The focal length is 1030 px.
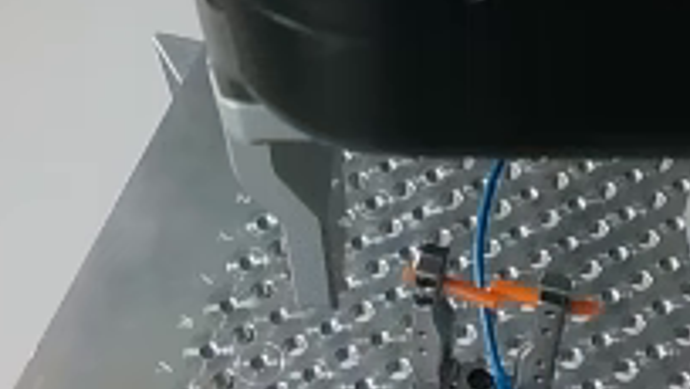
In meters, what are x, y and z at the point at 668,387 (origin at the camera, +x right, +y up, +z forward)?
(0.116, -0.069, 0.357)

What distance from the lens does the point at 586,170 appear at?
1.380 ft

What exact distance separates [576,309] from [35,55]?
39.7 centimetres

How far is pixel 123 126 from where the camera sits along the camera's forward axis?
490 millimetres

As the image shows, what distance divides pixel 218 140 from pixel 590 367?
18.5 centimetres

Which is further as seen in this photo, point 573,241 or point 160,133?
point 160,133

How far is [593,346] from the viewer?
1.217 ft

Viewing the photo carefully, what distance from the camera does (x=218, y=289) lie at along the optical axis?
400 mm

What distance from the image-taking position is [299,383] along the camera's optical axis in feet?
1.22

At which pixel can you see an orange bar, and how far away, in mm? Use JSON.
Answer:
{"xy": [498, 295], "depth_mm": 200}

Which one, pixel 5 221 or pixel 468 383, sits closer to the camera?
pixel 468 383

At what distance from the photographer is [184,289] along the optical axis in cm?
40.1

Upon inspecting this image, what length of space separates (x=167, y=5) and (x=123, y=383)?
234 mm

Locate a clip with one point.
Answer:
(485, 360)

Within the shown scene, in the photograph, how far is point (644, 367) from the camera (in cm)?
36.3

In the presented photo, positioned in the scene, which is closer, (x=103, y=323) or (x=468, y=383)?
(x=468, y=383)

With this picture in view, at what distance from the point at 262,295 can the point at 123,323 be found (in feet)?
0.17

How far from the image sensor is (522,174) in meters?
0.42

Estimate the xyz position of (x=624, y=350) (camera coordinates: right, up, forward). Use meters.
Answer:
(0.102, -0.057, 0.368)
